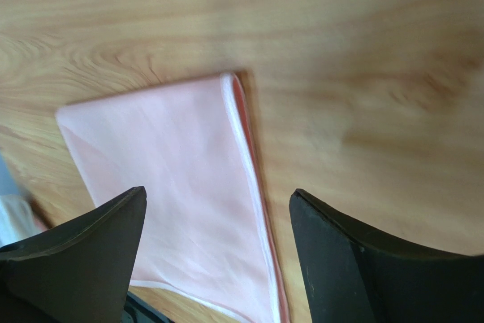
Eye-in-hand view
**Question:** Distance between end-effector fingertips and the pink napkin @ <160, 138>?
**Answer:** roughly 12.6 centimetres

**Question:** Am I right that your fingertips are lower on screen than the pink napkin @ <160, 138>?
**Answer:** yes

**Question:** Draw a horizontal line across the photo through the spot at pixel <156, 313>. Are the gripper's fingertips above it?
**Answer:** yes

